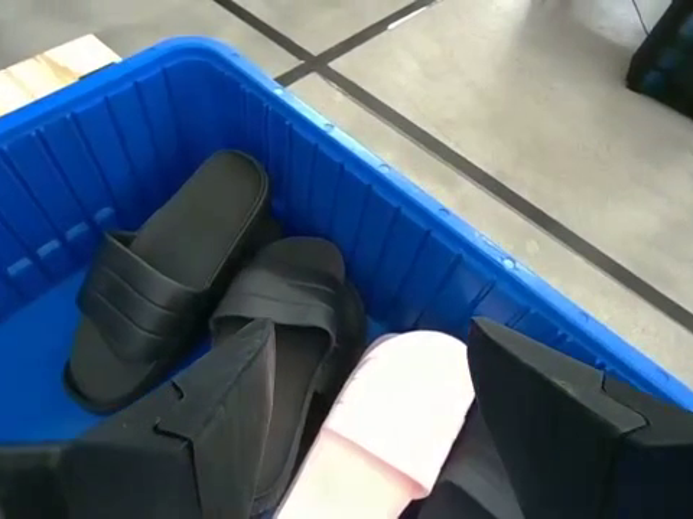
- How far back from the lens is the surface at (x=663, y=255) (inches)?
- 69 inches
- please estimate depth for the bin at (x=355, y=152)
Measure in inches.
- 16 inches
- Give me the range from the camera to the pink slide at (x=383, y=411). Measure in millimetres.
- 375 millimetres
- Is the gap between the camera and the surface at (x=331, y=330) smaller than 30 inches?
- yes
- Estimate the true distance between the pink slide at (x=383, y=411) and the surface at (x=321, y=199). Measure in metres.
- 0.21 metres
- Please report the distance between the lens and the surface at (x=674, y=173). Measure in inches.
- 79 inches
